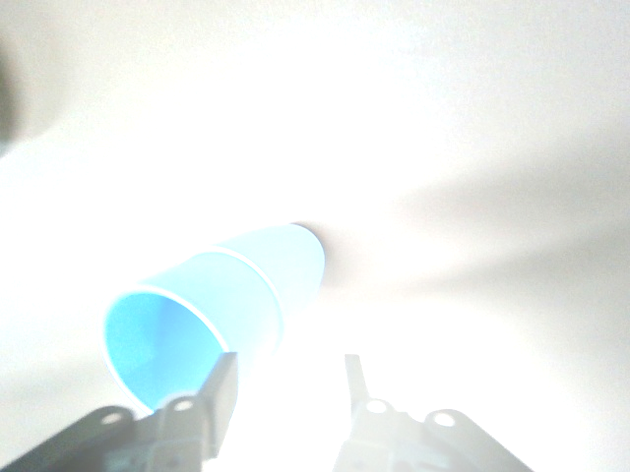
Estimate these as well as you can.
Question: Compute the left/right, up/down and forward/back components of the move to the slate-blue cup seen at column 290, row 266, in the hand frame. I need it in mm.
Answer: Go 5 millimetres left, 33 millimetres up and 76 millimetres forward.

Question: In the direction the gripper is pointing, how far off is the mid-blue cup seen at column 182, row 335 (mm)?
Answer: Still 63 millimetres.

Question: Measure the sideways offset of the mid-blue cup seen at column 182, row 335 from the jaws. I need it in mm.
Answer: Estimate: 69 millimetres left.

